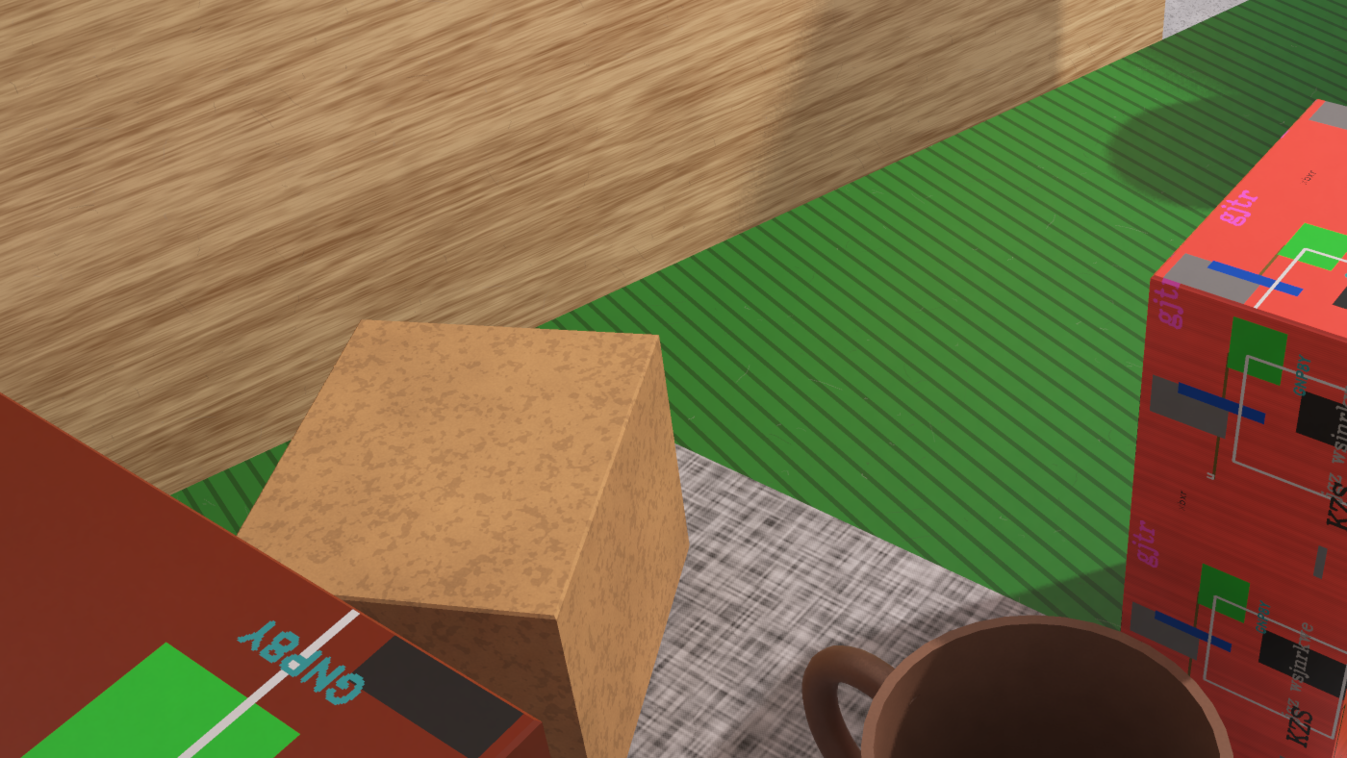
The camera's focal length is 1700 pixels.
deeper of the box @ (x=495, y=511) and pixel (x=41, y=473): the box @ (x=495, y=511)
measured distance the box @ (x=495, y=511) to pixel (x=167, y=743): 21.8 cm
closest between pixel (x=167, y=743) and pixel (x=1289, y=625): pixel (x=167, y=743)
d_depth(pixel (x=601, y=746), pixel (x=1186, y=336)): 7.5 cm
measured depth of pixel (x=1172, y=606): 48.0 cm
